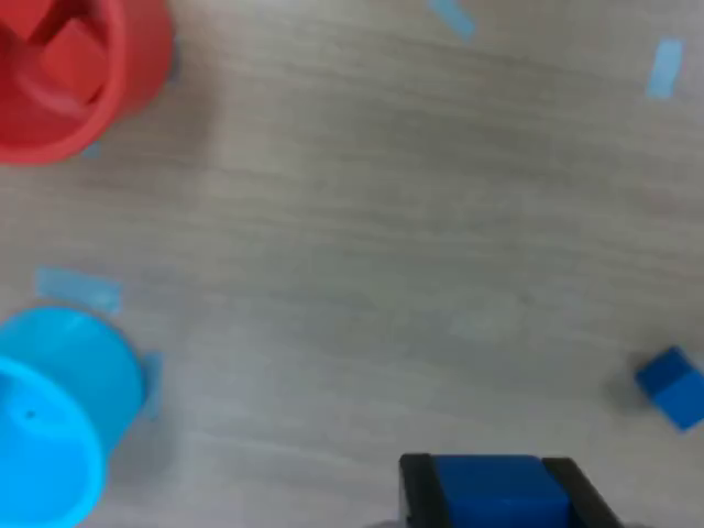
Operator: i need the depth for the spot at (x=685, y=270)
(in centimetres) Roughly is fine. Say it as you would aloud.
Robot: Thirty-two centimetres.
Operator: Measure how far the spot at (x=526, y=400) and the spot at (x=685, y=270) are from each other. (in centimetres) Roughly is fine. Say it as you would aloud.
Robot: Ten centimetres.
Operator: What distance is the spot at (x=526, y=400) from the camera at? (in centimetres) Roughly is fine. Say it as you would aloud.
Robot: Thirty-five centimetres.
